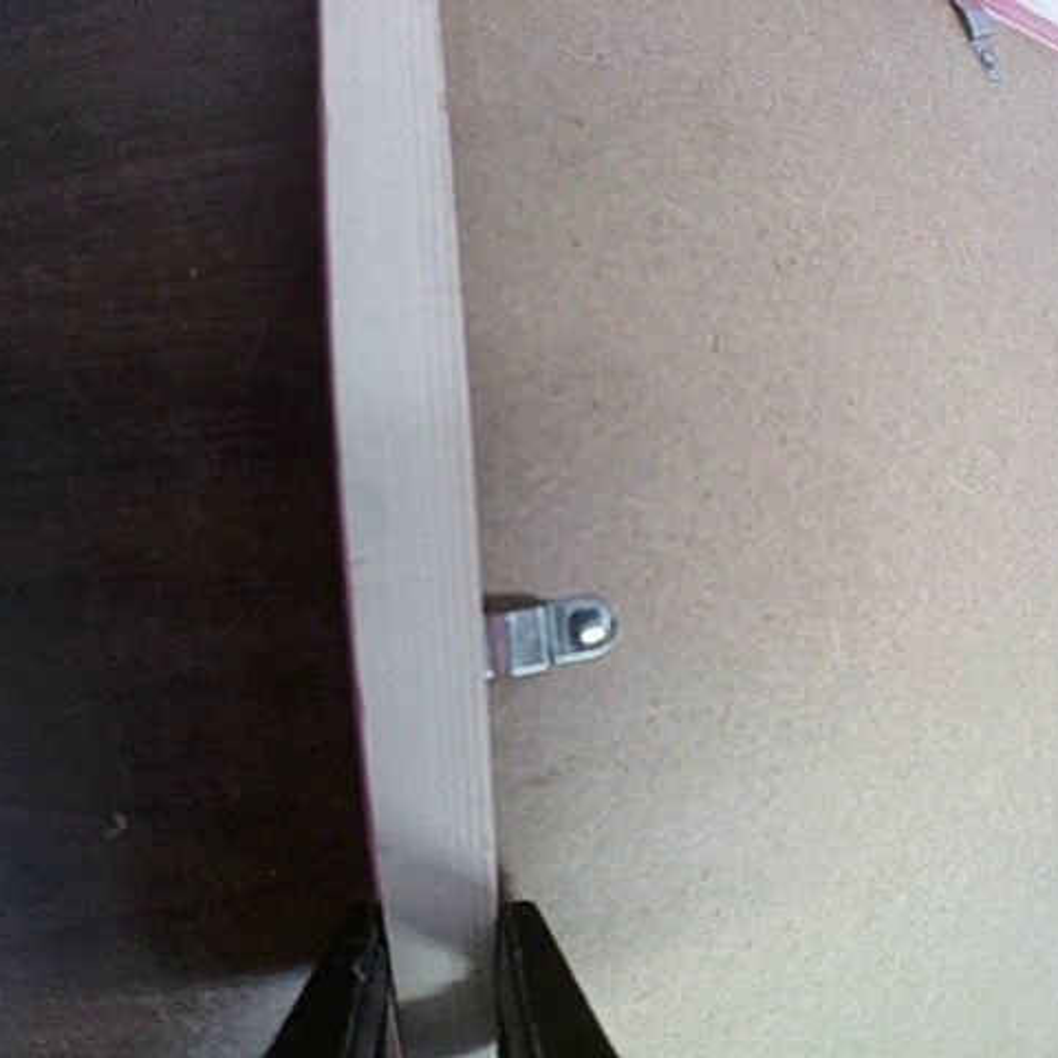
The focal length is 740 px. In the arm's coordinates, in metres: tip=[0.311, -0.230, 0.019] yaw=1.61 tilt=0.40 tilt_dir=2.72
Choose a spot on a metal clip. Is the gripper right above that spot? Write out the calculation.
Metal clip: at (532, 633)
Spot straight below the gripper: (442, 935)
Gap right in the picture ≈ 0.014 m
Gap up in the picture ≈ 0.041 m
Picture right, in the arm's axes = (cos(yaw), sin(yaw)) = (cos(1.61), sin(1.61)) = (-0.039, 0.999)
Picture up, in the arm's axes = (-sin(yaw), cos(yaw)) = (-0.999, -0.039)
Move = gap right × picture right + gap up × picture up = 0.014 × (-0.039, 0.999) + 0.041 × (-0.999, -0.039) = (-0.042, 0.012) m
Goal = tip + move = (0.311, -0.230) + (-0.042, 0.012) = (0.269, -0.218) m
Distance to move = √((-0.042)² + 0.012²) = 0.044 m
Lined up (within 0.02 m)? 0.044 ≥ 0.02, so no
